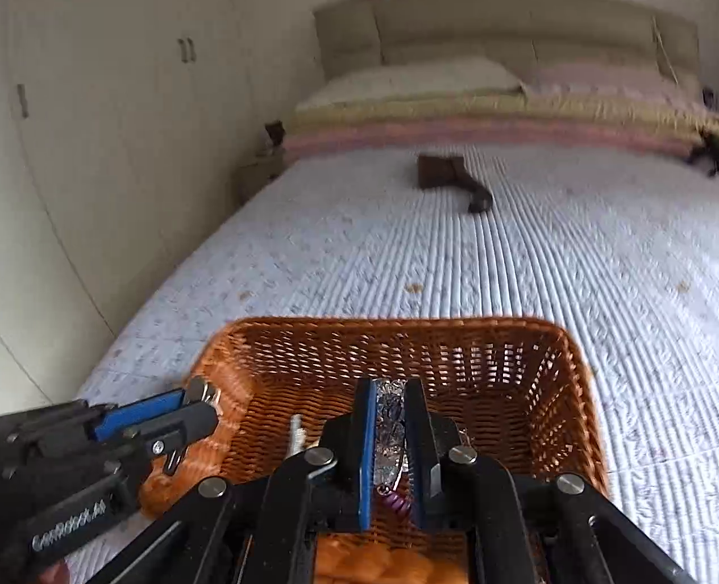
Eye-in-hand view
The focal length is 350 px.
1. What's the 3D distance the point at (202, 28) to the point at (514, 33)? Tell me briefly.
~143.0 centimetres
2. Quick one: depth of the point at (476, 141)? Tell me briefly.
I'd estimate 88.1 centimetres.
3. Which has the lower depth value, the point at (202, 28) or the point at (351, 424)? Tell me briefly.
Going with the point at (351, 424).
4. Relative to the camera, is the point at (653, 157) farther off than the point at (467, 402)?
Yes.
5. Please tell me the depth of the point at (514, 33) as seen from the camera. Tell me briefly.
The camera is 105.9 centimetres from the point at (514, 33).
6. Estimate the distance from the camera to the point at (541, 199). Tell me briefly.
Looks like 53.1 centimetres.
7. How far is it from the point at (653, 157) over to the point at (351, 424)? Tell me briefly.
I get 113.5 centimetres.
